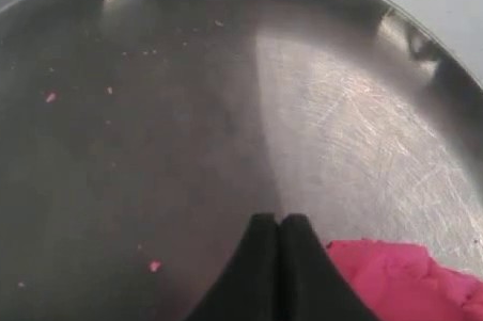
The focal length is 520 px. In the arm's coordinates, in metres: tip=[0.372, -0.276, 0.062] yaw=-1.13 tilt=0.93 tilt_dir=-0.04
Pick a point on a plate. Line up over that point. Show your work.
Plate: at (147, 95)
Spot straight below the gripper: (215, 272)
Error right in the picture ≈ -0.026 m
Error up in the picture ≈ 0.046 m
Picture right, in the arm's axes = (cos(yaw), sin(yaw)) = (cos(-1.13), sin(-1.13)) = (0.427, -0.904)
Picture up, in the arm's axes = (-sin(yaw), cos(yaw)) = (0.904, 0.427)
Move = error right × picture right + error up × picture up = -0.026 × (0.427, -0.904) + 0.046 × (0.904, 0.427) = (0.030, 0.043) m
New position = tip + move = (0.372, -0.276) + (0.030, 0.043) = (0.402, -0.233) m
Distance to move = √(0.030² + 0.043²) = 0.052 m
Already lined up (within 0.02 m)? 0.052 ≥ 0.02, so no
